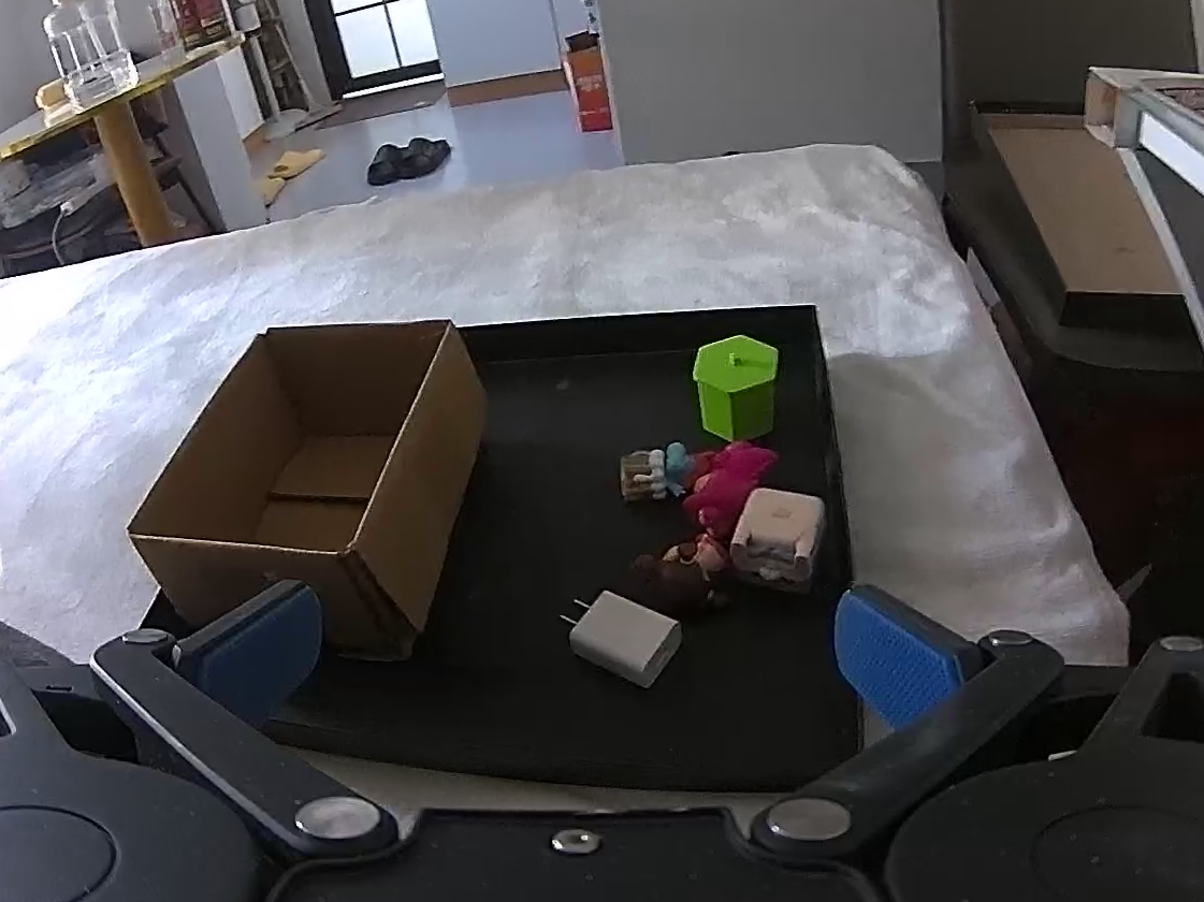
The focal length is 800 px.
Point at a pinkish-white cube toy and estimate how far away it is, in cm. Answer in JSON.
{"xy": [778, 534], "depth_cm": 40.0}
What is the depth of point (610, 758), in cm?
35.7
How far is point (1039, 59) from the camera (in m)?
0.815
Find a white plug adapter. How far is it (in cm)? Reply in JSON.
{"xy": [624, 636], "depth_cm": 39.5}
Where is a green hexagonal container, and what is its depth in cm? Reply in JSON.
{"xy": [737, 388], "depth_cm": 48.8}
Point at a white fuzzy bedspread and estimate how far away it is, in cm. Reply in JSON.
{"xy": [661, 226], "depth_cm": 80.9}
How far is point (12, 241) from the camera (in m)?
1.607
